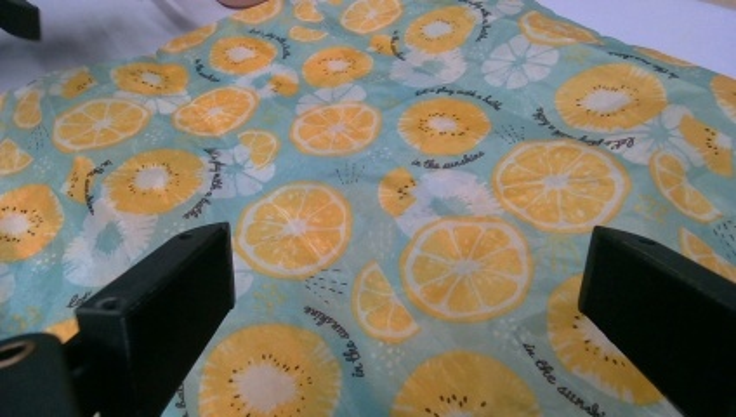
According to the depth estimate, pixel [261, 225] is 17.3 centimetres from the camera.
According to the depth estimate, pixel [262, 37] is 28.2 centimetres from the camera.
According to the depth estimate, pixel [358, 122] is 21.2 centimetres from the camera.
